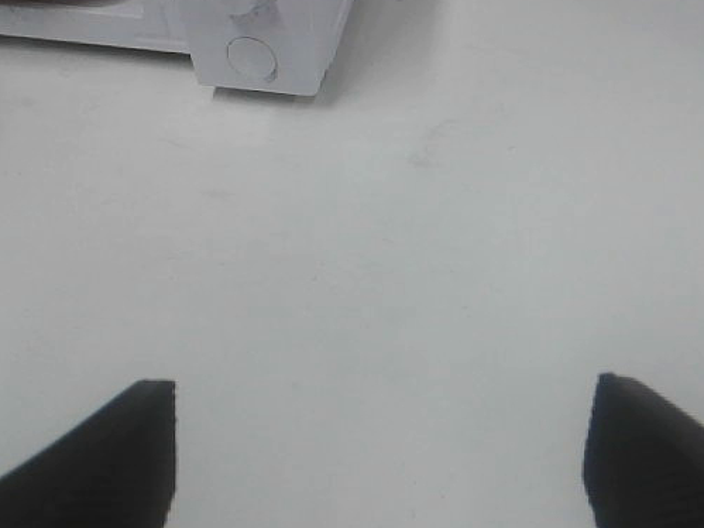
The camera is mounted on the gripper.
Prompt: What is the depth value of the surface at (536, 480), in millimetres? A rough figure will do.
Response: approx. 355 mm

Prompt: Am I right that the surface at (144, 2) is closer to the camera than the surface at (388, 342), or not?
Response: no

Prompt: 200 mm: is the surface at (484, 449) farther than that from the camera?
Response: yes

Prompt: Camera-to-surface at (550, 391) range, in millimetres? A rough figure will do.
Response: approx. 384 mm

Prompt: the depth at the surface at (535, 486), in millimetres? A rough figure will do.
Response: approx. 353 mm

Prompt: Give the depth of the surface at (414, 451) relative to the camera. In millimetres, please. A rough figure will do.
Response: approx. 367 mm

